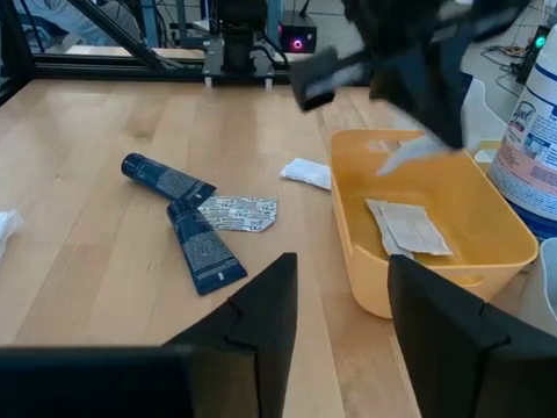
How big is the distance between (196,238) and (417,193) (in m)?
0.26

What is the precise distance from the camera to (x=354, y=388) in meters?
0.27

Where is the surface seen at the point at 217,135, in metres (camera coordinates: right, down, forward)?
(-0.085, -0.105, 0.546)

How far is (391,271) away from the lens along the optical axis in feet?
0.33

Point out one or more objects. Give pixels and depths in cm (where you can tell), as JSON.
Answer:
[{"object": "pale flat sachet", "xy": [404, 153]}, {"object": "beige sachet", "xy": [406, 226], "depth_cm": 38.3}]

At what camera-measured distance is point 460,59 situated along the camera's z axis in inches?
9.89

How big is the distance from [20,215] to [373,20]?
14.99 inches

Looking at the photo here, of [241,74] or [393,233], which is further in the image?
[241,74]

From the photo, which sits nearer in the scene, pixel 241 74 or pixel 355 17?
pixel 355 17

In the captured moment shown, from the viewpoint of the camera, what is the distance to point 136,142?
1.716 feet

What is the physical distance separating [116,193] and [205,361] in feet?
1.42

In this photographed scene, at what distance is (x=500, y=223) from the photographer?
304mm

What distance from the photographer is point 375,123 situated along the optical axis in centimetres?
59.5

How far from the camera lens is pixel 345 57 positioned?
0.26 metres

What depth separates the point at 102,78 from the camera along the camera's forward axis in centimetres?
68.2

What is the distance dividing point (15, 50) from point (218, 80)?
0.32 metres

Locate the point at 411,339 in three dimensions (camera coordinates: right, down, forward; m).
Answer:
(0.031, 0.031, 0.086)

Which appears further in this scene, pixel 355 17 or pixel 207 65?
pixel 207 65
